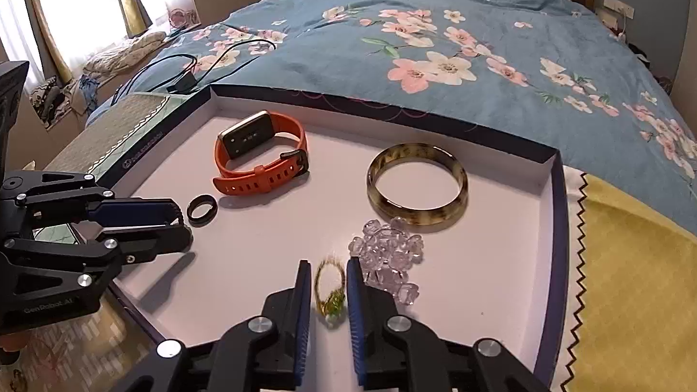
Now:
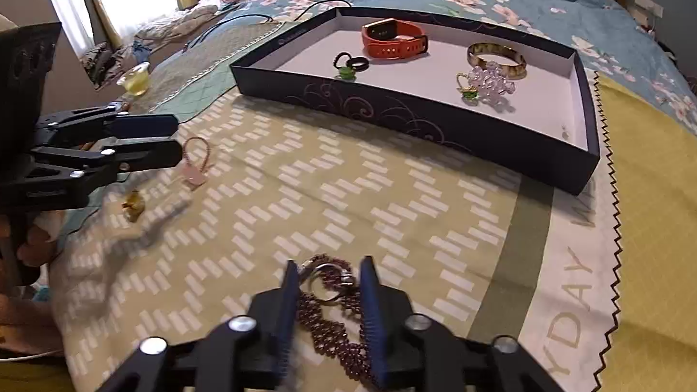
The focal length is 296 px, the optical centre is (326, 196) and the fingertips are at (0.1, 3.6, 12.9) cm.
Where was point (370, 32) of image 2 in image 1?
[228, 143]
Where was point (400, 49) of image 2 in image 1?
[258, 183]
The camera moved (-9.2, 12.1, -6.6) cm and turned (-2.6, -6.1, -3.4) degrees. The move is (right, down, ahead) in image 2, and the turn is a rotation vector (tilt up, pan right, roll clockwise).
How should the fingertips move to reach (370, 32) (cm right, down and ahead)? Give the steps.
Same point in image 1: (228, 143)
Lens distortion: too large to triangulate
Estimated depth ≈ 27.8 cm
Right of the camera ≈ 4.7 cm
Down from the camera ≈ -17.5 cm
From the fingertips = (right, down, depth) − fingertips = (4.7, -17.5, 27.8) − (0.1, 3.6, 12.9) = (4.6, -21.1, 14.9) cm
Between the fingers? no
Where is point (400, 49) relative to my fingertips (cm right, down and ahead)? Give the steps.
Same point in image 1: (258, 183)
Lens distortion: too large to triangulate
Estimated depth ≈ 25.2 cm
Right of the camera ≈ 7.0 cm
Down from the camera ≈ -14.1 cm
From the fingertips = (right, down, depth) − fingertips = (7.0, -14.1, 25.2) − (0.1, 3.6, 12.9) = (6.9, -17.7, 12.3) cm
Between the fingers? no
